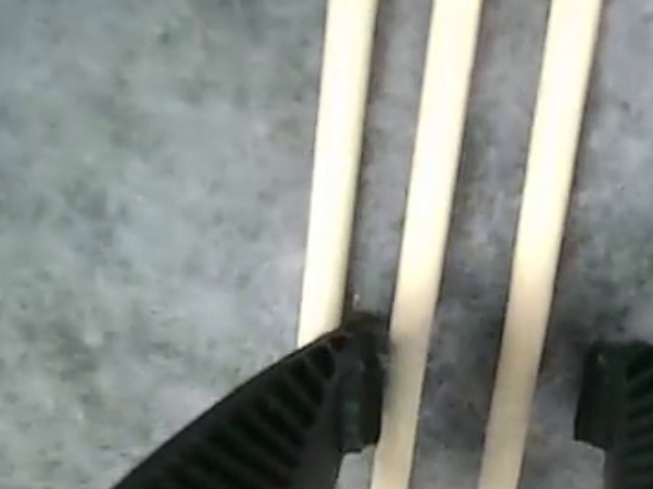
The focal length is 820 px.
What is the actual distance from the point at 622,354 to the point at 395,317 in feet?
0.104

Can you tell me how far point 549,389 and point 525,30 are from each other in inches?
2.09

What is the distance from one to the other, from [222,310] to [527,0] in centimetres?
5.9

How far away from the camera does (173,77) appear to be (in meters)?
0.106

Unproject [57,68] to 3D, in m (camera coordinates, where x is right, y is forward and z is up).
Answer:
(-0.033, 0.107, 0.022)

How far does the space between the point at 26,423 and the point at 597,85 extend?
3.78 inches

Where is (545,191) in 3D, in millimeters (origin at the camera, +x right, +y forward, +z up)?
(28, 103, 7)

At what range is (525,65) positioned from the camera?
10.0 cm

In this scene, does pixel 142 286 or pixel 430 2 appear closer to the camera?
pixel 430 2

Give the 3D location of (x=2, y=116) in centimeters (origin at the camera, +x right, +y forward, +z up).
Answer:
(-4.0, 11.1, 1.6)

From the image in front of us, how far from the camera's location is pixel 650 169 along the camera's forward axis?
0.104 metres

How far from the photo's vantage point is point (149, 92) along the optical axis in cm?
10.8

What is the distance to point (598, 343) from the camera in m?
0.115

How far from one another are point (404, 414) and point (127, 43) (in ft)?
0.208

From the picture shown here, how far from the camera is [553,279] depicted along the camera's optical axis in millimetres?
111

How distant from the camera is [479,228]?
110 mm

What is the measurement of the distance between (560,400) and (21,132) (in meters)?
0.083

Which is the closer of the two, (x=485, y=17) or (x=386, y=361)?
(x=485, y=17)

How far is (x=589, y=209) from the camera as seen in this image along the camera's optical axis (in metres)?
0.108

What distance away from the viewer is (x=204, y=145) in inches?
4.32
